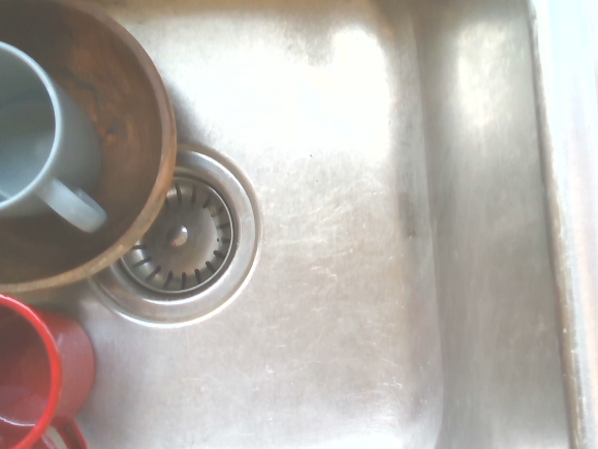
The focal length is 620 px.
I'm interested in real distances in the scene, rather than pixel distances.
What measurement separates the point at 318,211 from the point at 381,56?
0.334ft

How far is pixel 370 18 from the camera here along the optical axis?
37.8cm

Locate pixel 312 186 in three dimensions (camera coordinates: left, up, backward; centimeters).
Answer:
(-0.8, 2.3, -37.7)

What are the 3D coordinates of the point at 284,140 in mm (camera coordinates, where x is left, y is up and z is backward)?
(9, 51, -379)

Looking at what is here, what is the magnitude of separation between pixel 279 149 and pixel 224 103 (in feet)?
0.142

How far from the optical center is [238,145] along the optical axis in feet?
1.244

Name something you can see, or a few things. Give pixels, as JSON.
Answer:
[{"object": "sink", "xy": [342, 229]}, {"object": "drain strainer", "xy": [181, 237]}]

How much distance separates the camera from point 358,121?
37.8 cm

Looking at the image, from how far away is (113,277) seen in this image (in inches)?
14.82

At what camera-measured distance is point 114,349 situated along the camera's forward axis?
1.225 ft

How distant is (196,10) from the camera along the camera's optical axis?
383 mm

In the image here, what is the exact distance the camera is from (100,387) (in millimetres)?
373

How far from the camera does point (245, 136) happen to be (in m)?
0.379

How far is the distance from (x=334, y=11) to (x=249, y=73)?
0.064 m
